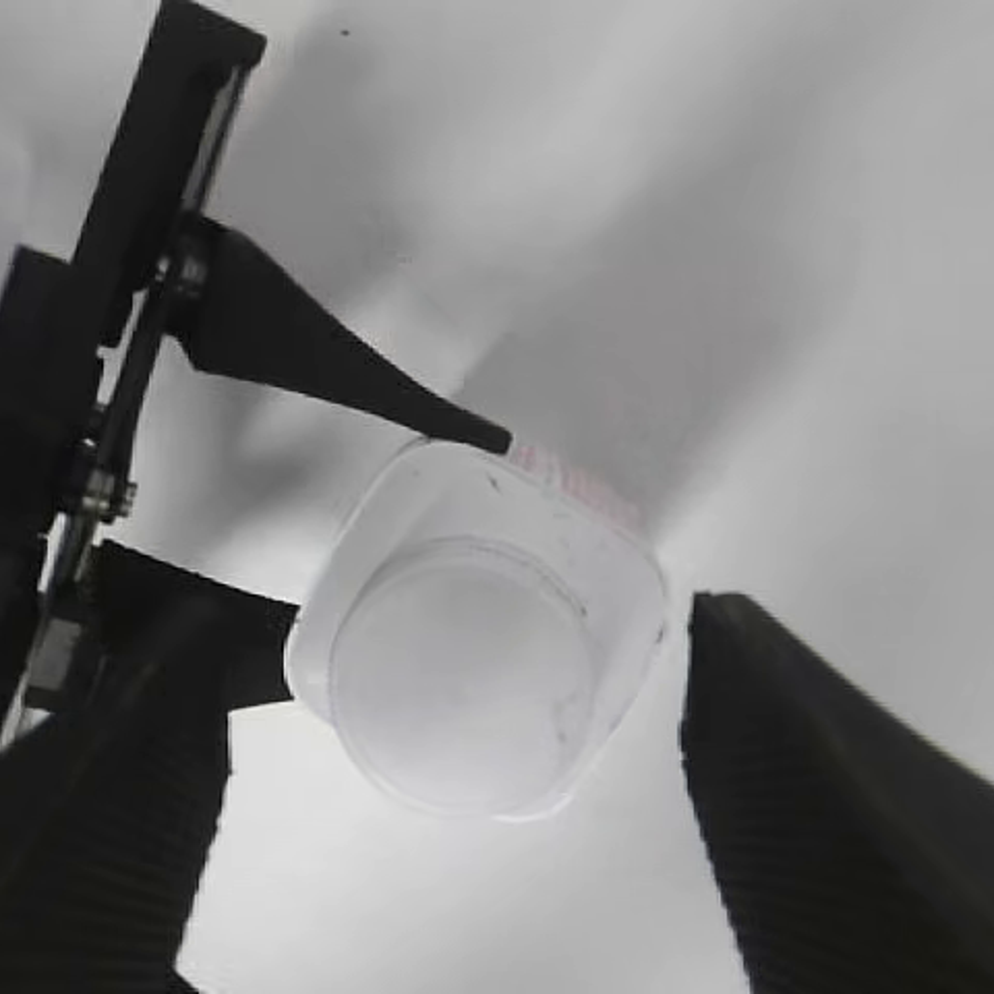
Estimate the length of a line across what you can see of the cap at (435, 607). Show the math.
Actual span ≈ 5.8 cm
Endpoints: (333, 551), (624, 713)
Apparent span = √((624 - 333)² + (713 - 551)²) = 333 px
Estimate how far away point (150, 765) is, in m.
0.094
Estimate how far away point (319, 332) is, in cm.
18.7
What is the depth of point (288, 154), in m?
0.273
